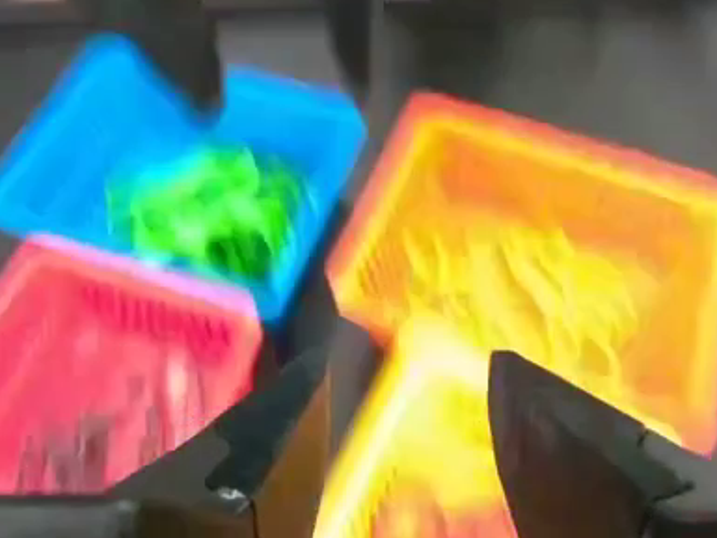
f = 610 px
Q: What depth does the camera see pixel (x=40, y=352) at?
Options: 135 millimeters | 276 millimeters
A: 276 millimeters
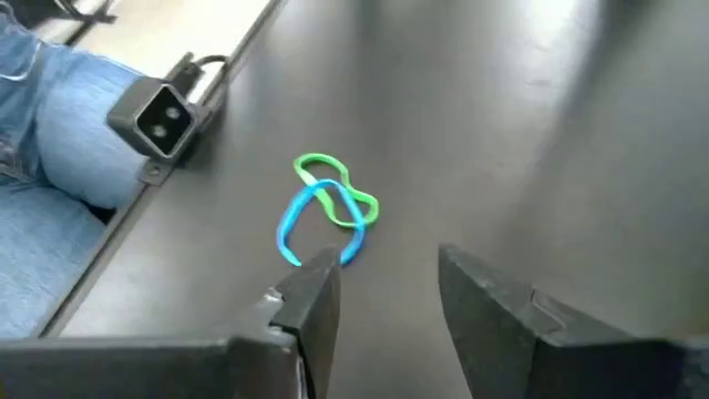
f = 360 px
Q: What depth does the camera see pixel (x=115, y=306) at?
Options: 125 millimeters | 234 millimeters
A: 234 millimeters
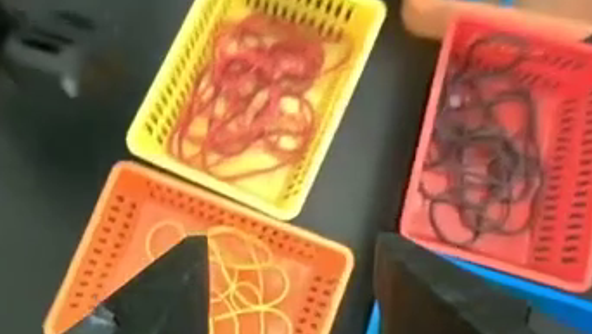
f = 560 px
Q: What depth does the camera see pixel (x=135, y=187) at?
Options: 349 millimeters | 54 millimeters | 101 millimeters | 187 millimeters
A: 349 millimeters
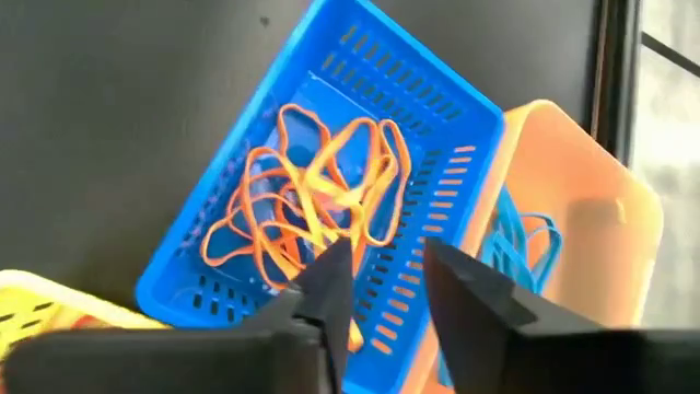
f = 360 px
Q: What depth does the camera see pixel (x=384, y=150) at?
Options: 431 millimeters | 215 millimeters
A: 215 millimeters
